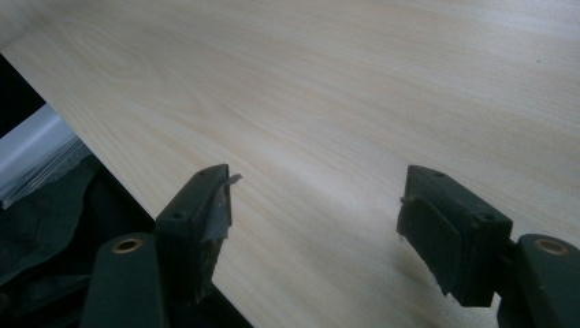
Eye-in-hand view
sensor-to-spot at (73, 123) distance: 22.0 centimeters
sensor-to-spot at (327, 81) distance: 17.0 centimeters
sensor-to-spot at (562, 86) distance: 13.0 centimeters
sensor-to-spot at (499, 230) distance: 6.1 centimeters
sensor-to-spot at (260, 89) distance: 18.2 centimeters
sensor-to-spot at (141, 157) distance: 18.2 centimeters
